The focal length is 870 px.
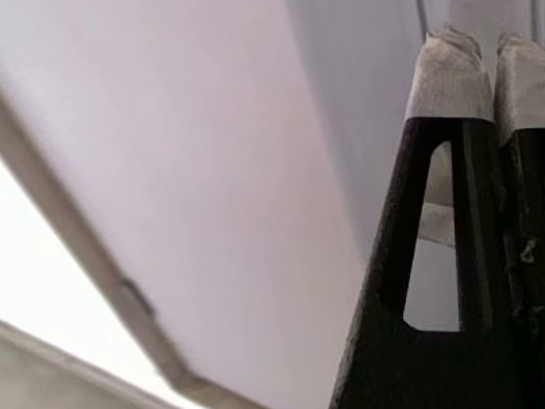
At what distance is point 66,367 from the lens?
1.769 metres

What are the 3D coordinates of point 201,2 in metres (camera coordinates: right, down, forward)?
(-0.052, -0.153, 0.667)

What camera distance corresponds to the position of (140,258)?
122.7 centimetres

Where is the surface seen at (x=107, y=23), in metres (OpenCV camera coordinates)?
(-0.141, -0.158, 0.777)

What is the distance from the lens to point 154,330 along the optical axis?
57.57 inches

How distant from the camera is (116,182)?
106.0cm

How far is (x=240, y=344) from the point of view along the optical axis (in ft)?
4.217

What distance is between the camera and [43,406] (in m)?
1.806

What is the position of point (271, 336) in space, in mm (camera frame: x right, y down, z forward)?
(5, 171, 1177)

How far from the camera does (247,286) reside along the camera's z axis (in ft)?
3.550

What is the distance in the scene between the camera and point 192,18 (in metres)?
0.694

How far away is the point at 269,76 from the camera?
2.270ft
